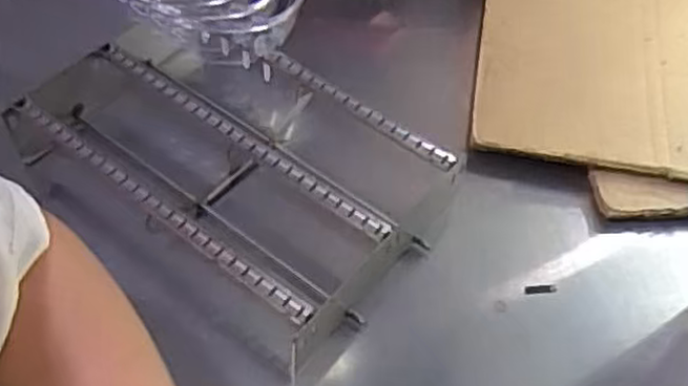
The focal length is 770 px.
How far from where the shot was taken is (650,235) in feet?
2.09

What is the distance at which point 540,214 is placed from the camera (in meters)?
0.66

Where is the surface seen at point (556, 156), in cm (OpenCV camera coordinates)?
(18.2, -3.1, 66.0)

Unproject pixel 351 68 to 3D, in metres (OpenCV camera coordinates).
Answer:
(0.007, -0.125, 0.777)

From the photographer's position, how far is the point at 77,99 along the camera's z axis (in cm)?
66.9

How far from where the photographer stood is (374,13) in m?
0.81

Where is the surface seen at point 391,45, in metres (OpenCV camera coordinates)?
(0.049, -0.152, 0.793)

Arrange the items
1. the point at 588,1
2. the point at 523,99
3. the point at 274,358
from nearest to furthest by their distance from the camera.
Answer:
the point at 274,358, the point at 523,99, the point at 588,1

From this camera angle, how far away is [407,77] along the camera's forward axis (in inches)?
29.72

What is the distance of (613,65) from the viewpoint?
72.3cm

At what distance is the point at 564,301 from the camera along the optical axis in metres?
0.59

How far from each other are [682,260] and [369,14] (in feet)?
1.29

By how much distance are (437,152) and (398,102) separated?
0.15 metres

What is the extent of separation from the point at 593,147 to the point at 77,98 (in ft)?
1.47

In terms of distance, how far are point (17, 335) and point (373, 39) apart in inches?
20.45

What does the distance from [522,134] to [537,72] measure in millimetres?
89

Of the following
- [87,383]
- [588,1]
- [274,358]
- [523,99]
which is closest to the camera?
[87,383]

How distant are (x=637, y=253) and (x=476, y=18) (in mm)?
292

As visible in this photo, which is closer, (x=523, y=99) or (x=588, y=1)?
(x=523, y=99)

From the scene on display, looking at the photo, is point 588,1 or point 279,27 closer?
point 279,27

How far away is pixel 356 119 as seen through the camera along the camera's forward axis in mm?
636

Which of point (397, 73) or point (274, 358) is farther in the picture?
point (397, 73)

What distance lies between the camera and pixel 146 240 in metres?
0.63
